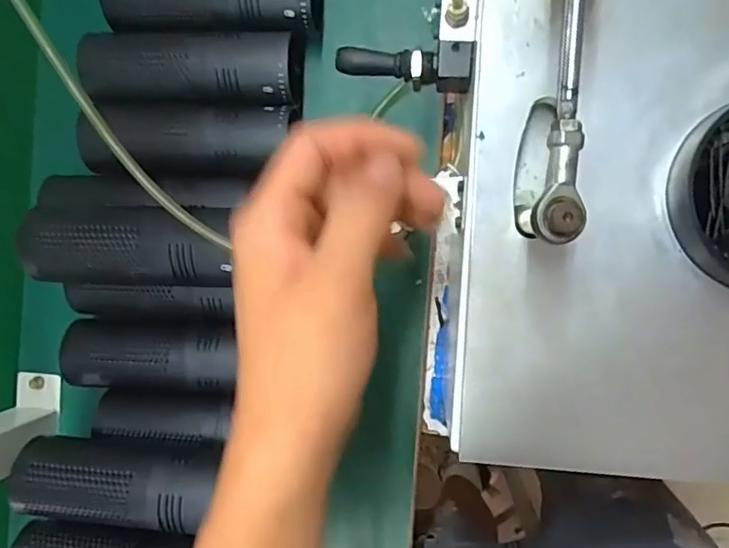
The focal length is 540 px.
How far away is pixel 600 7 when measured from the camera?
28.7 cm

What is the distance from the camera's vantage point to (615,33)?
28.8 cm

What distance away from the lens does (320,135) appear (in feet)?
0.685

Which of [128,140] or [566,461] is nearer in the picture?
[566,461]

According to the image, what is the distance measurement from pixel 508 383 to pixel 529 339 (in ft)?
0.086

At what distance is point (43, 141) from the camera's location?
1.579ft

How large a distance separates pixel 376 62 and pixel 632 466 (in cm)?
28.0

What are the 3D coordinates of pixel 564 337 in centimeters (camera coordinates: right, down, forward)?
(10.6, 3.4, 28.8)

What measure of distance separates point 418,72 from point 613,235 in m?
0.154

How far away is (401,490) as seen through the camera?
17.42 inches

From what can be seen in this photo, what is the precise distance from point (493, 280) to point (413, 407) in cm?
18.2

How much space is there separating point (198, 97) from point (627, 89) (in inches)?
11.52

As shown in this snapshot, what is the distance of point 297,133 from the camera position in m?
0.207

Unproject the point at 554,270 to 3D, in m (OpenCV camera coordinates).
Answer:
(0.102, -0.002, 0.290)

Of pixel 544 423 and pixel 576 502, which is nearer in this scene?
pixel 544 423

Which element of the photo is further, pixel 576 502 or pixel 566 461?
pixel 576 502

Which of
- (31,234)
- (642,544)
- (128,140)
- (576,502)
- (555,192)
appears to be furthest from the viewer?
(576,502)

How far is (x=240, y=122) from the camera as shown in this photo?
402 millimetres

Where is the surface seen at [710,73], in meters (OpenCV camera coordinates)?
(0.180, -0.104, 0.282)

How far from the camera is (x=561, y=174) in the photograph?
0.235 meters

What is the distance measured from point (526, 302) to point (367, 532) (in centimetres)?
25.7

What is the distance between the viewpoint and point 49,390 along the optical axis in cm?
47.0

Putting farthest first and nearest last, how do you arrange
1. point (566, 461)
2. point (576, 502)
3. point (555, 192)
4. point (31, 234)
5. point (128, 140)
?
point (576, 502) → point (128, 140) → point (31, 234) → point (566, 461) → point (555, 192)
